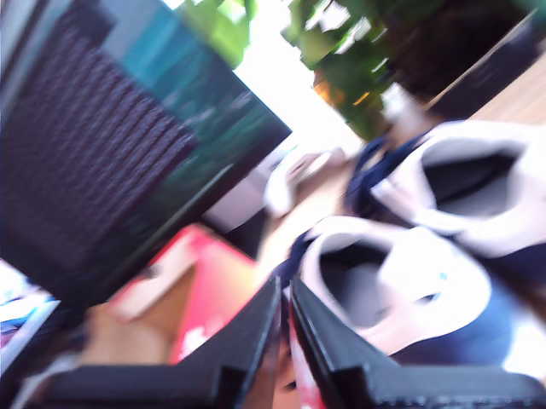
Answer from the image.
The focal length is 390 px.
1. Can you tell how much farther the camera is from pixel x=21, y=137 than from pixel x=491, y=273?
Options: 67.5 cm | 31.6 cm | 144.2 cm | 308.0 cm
31.6 cm
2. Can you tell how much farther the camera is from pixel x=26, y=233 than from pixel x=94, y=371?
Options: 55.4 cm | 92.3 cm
55.4 cm
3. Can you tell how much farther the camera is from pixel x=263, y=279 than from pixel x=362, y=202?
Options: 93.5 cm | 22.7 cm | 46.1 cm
22.7 cm
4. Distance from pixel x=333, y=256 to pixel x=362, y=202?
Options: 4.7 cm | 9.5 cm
4.7 cm
